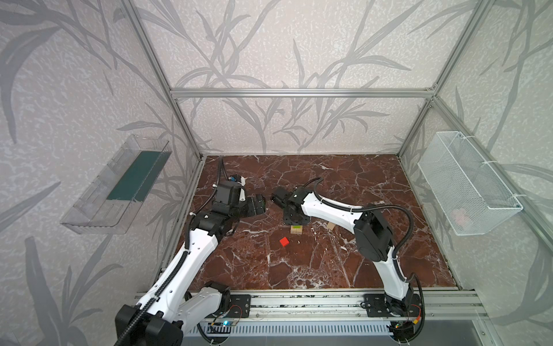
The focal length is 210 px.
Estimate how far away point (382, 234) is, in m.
0.551
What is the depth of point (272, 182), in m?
1.118
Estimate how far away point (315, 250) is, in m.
0.886
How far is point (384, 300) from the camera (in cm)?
75.2
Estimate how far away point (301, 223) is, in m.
0.820
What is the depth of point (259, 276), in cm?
82.1
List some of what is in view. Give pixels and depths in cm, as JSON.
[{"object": "red cube", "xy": [284, 241], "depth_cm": 90.3}, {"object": "aluminium base rail", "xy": [312, 304], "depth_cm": 76.6}, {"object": "aluminium frame crossbar", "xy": [175, 93], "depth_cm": 95.5}]
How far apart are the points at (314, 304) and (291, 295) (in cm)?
8.7
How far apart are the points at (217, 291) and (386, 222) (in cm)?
53.1
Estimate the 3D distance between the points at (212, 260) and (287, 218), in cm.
35.7
